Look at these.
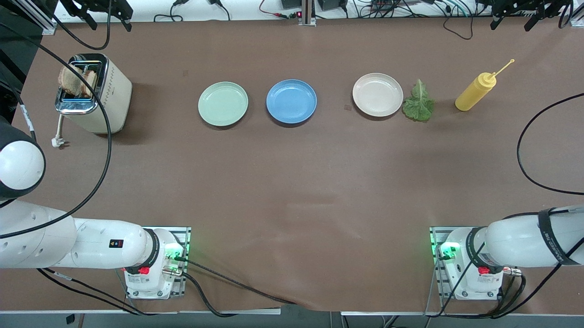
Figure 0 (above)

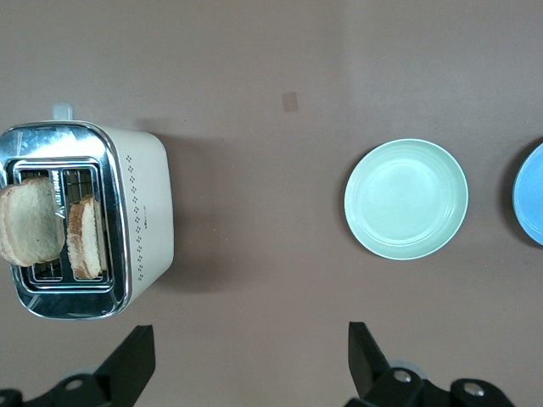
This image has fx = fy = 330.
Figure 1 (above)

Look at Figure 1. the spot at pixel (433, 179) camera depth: 53.8 centimeters.
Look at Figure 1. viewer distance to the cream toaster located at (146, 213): 45.4 centimeters.
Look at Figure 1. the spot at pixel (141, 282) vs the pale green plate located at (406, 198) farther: The pale green plate located at (406, 198).
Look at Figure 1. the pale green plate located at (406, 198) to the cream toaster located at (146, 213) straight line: 40.8 centimeters.
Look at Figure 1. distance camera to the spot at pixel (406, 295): 57.6 centimeters.
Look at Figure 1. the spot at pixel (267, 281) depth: 58.5 centimeters.
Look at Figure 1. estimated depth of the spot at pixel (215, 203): 56.8 centimeters.
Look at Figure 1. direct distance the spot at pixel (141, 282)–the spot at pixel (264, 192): 23.8 centimeters.
